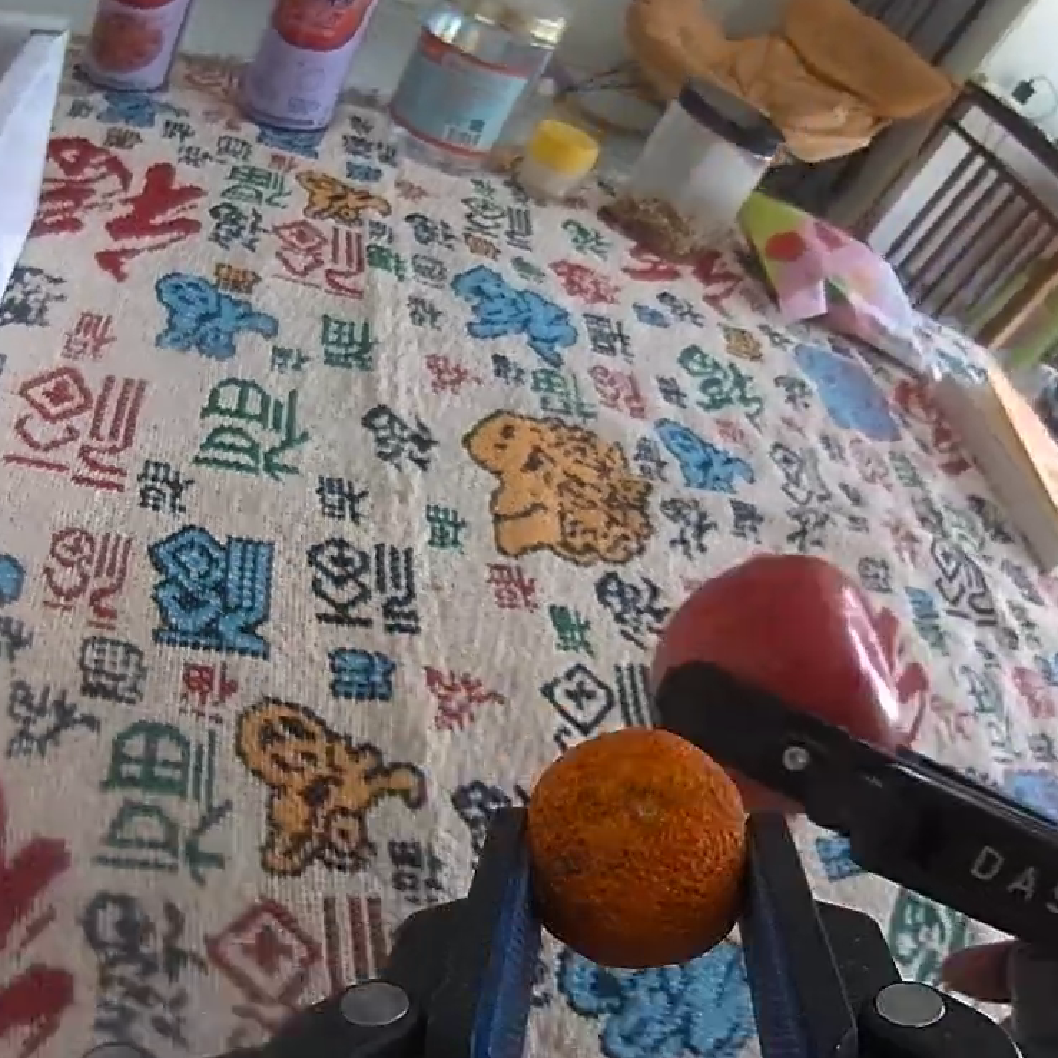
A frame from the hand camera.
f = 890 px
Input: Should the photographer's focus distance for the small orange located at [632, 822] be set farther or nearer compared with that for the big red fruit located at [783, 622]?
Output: Nearer
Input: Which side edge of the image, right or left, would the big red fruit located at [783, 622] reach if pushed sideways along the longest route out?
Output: Left
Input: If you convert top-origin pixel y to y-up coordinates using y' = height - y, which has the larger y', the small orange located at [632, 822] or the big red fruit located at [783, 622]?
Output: The big red fruit
